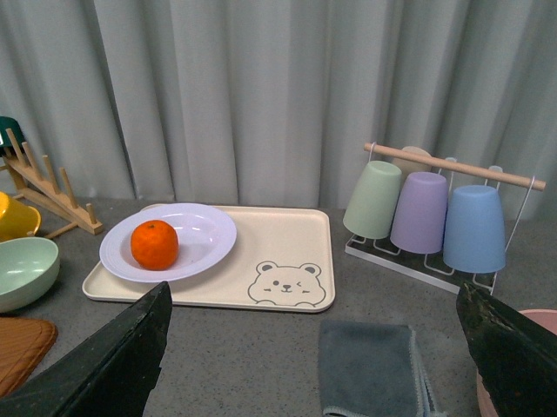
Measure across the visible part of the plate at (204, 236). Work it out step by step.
Physical size ≈ 22.0 cm
Edge pixels: (100, 247), (236, 238)
Size in pixels = √((236 − 100)² + (247 − 238)²) = 136 px
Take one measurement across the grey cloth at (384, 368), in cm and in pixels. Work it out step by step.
Physical size ≈ 12.4 cm
Edge pixels: (318, 368), (425, 368)
Size in pixels = 425 − 318 = 107 px
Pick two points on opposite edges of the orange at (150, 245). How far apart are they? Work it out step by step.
Physical size ≈ 7.0 cm
Edge pixels: (130, 245), (177, 245)
Size in pixels = 177 − 130 = 47 px
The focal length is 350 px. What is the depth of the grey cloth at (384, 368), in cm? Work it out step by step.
Distance from the camera = focal length × physical size / size in pixels = 350 × 12.4 / 107 = 40.6 cm
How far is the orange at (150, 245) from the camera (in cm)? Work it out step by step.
Distance from the camera = focal length × physical size / size in pixels = 350 × 7.0 / 47 = 52.1 cm
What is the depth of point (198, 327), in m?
0.462
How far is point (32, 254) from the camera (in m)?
0.543
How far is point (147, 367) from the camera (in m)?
0.086
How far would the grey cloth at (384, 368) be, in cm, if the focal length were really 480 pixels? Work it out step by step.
Distance from the camera = focal length × physical size / size in pixels = 480 × 12.4 / 107 = 55.6 cm
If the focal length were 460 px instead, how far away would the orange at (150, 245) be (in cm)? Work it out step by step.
Distance from the camera = focal length × physical size / size in pixels = 460 × 7.0 / 47 = 68.5 cm
